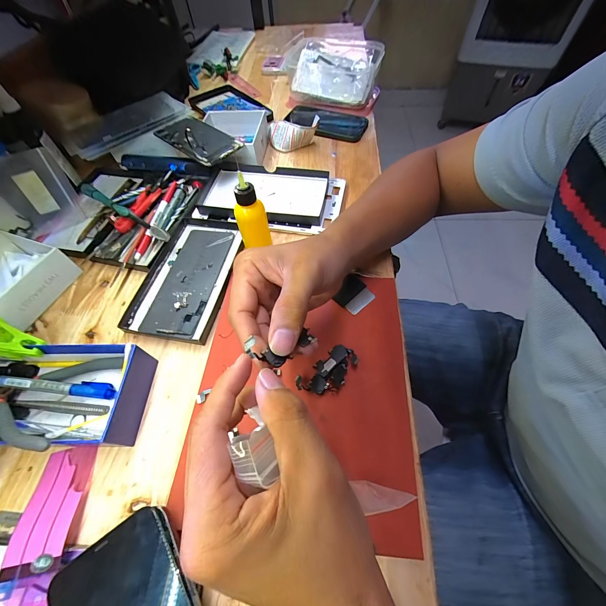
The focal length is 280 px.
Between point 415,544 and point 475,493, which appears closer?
point 415,544

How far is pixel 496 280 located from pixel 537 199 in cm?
97.3

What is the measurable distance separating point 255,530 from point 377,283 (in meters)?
0.261

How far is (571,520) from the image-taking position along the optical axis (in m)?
0.271

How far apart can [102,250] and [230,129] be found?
28.3 cm

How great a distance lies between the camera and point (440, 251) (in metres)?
1.091

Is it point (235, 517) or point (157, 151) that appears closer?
point (235, 517)

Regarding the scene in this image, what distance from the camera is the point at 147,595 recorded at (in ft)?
0.577

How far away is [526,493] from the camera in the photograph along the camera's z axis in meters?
0.322

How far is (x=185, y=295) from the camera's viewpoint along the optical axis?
0.325m

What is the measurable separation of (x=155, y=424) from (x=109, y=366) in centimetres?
7.8

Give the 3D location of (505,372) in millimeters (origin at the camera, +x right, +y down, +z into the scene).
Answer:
(286, 99, 389)

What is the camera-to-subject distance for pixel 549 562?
0.281 m

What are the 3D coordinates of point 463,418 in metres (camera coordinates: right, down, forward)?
(0.260, 0.186, 0.445)

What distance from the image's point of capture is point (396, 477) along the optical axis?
0.224 m

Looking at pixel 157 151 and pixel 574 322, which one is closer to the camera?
pixel 574 322

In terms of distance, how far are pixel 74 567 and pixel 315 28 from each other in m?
1.042

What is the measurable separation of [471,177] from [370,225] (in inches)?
5.66

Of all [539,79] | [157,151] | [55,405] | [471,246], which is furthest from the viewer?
[539,79]

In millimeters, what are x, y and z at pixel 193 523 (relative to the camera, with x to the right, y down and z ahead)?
(-44, 89, 111)

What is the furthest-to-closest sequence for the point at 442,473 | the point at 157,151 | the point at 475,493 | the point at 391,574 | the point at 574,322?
the point at 157,151 → the point at 442,473 → the point at 475,493 → the point at 574,322 → the point at 391,574

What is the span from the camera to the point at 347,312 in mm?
303

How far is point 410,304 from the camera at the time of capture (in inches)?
17.64
